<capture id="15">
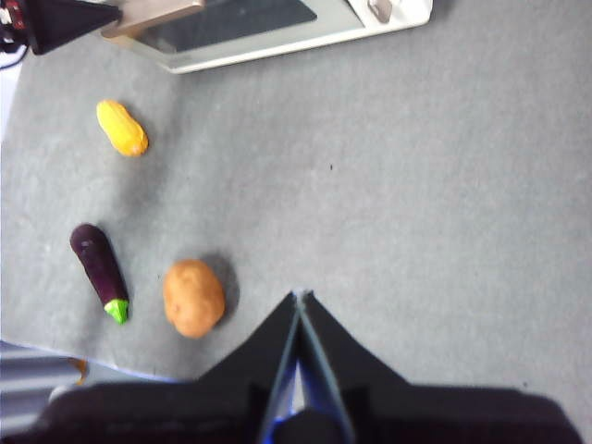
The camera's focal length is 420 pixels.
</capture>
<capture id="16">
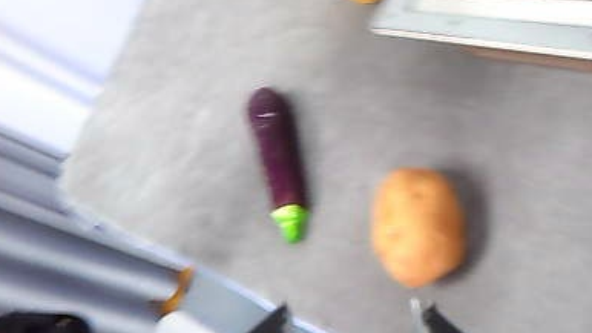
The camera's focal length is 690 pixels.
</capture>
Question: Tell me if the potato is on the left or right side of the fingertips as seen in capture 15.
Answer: left

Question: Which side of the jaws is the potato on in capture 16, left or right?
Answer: right

